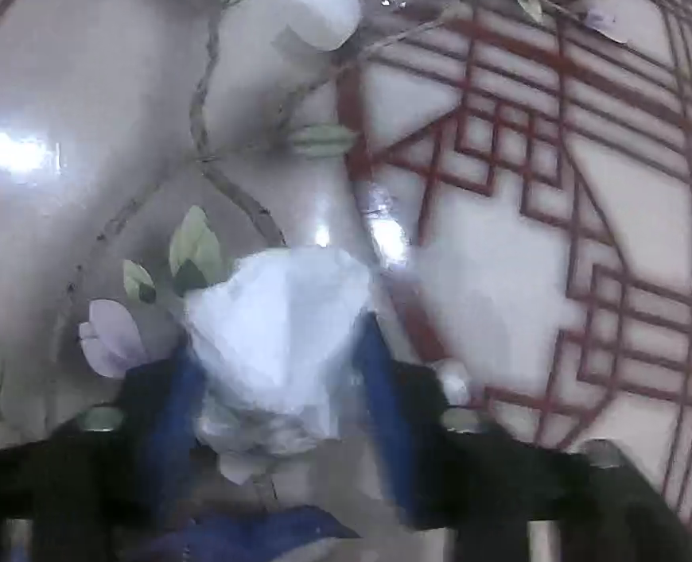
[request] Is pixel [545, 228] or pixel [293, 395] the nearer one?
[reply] pixel [293, 395]
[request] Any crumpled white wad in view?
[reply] yes
